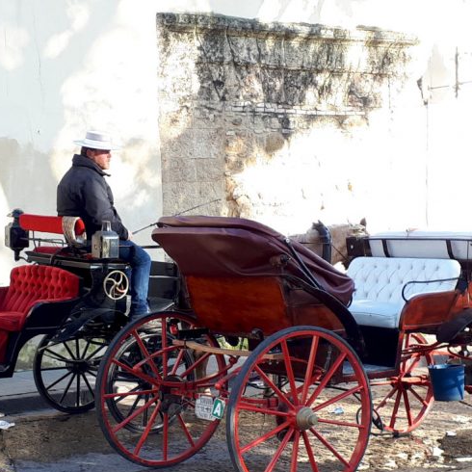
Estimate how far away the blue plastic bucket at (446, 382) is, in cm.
568.8
